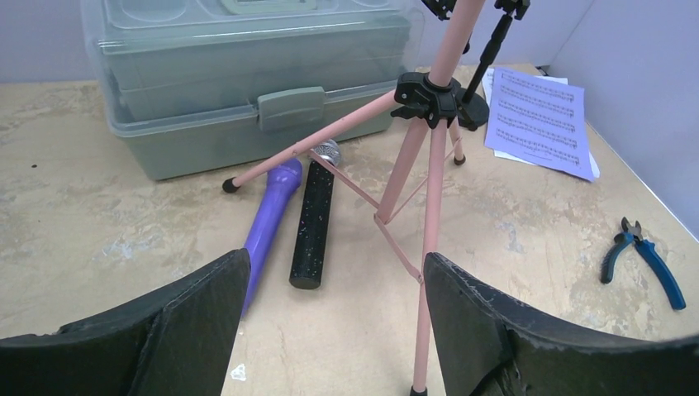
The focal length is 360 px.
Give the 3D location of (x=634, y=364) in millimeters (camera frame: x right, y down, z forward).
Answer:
(35, 20, 42)

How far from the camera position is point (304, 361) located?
1.315 feet

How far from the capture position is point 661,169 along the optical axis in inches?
27.30

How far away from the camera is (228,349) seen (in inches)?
4.89

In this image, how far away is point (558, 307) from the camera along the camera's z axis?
49.0cm

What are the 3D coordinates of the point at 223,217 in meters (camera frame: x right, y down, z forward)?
(-0.173, 0.026, 0.492)

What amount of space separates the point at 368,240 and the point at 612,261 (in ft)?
1.237

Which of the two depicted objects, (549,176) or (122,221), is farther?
(549,176)

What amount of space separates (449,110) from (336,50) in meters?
0.229

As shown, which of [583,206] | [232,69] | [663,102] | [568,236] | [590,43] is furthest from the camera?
[590,43]

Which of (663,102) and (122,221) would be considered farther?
(663,102)

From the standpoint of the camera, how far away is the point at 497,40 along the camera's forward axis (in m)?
0.593

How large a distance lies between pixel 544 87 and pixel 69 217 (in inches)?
36.74

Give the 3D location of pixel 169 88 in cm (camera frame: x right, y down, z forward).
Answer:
(-20.7, -12.5, 41.1)

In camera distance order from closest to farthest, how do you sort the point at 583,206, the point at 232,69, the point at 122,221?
the point at 232,69 → the point at 122,221 → the point at 583,206

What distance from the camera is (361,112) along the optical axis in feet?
1.159

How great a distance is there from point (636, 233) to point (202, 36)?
0.696 metres

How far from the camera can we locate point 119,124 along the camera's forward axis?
40.8 cm

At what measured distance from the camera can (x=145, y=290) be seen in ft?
1.371

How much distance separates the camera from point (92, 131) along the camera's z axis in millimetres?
544

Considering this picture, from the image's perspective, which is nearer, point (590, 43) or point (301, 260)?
point (301, 260)

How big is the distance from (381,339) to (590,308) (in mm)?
312

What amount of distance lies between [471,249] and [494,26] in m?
0.530
